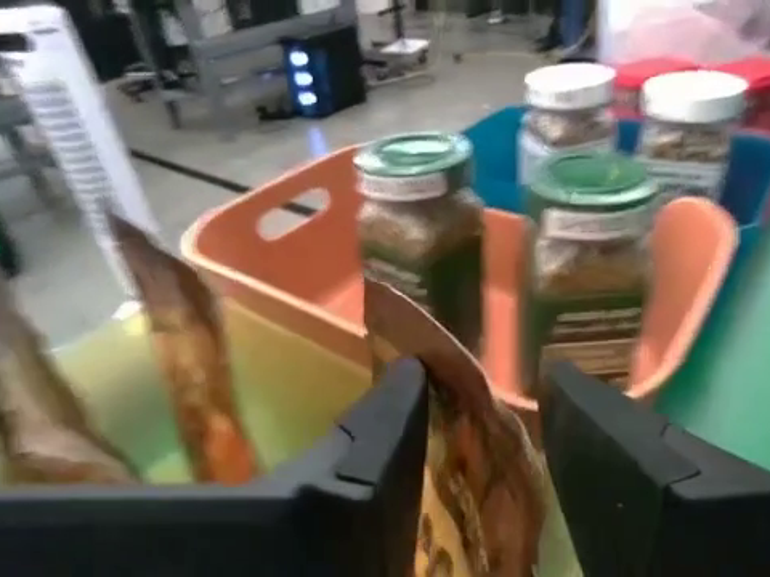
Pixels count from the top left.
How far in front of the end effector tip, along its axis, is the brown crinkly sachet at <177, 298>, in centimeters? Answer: The fingertips would come level with the brown crinkly sachet at <177, 298> after a forward move of 3.9 cm.
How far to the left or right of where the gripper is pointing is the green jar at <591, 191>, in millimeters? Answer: Measured left/right from the fingertips, the green jar at <591, 191> sits 40 mm to the right.
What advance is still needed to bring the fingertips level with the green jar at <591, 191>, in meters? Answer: The gripper's remaining advance to be level with the green jar at <591, 191> is 0.071 m.
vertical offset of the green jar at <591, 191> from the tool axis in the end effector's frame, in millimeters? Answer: The up/down offset of the green jar at <591, 191> from the tool axis, in the end effector's frame, is 29 mm up.
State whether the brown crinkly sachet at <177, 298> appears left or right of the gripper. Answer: With respect to the fingers, the brown crinkly sachet at <177, 298> is located on the left.
